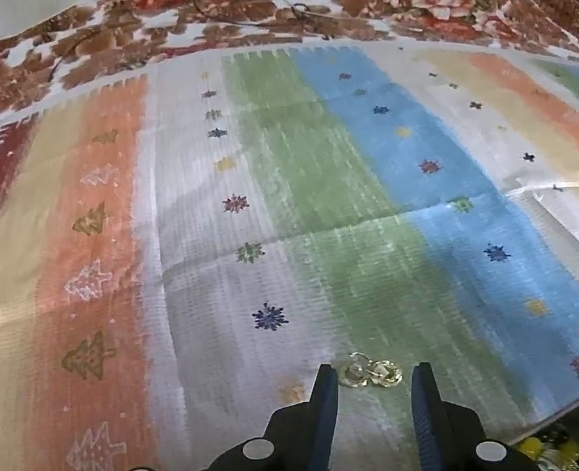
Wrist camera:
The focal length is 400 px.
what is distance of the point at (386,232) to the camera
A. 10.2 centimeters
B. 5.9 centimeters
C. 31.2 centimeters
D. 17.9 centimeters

C

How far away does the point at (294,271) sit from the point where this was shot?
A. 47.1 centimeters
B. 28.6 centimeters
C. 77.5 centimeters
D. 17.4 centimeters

B

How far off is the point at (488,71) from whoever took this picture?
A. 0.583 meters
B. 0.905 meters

A

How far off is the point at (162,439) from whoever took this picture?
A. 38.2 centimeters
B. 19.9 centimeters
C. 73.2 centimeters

B

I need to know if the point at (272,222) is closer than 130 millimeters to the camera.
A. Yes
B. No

B

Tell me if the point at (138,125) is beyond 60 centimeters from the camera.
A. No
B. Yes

A

